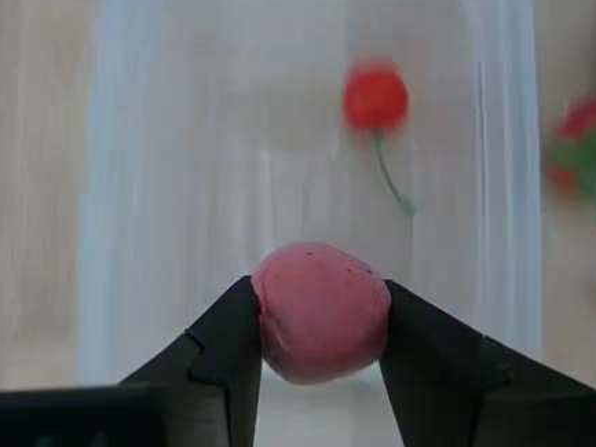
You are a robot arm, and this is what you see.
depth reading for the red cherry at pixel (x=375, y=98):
0.154 meters
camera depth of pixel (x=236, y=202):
0.174 meters
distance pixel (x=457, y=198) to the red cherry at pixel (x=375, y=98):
0.050 meters
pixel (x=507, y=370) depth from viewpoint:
0.063 meters
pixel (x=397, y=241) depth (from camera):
0.170 meters
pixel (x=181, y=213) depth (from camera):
0.175 meters
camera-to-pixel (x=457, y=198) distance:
0.170 meters
